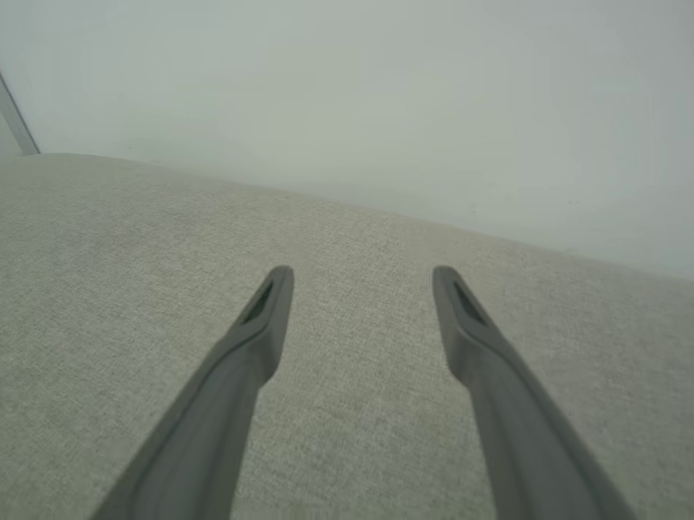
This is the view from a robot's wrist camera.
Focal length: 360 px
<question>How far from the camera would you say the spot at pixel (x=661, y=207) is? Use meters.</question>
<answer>0.358 m</answer>
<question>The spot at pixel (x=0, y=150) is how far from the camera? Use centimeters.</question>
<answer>74.5 cm</answer>
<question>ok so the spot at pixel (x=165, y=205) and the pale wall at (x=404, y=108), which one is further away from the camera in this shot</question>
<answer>the pale wall at (x=404, y=108)</answer>
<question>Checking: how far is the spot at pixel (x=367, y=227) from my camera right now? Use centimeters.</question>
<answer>30.9 cm</answer>
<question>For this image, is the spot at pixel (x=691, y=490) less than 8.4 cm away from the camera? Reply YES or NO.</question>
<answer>NO</answer>
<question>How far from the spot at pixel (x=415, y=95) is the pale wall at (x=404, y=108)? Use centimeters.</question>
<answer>2.0 cm</answer>
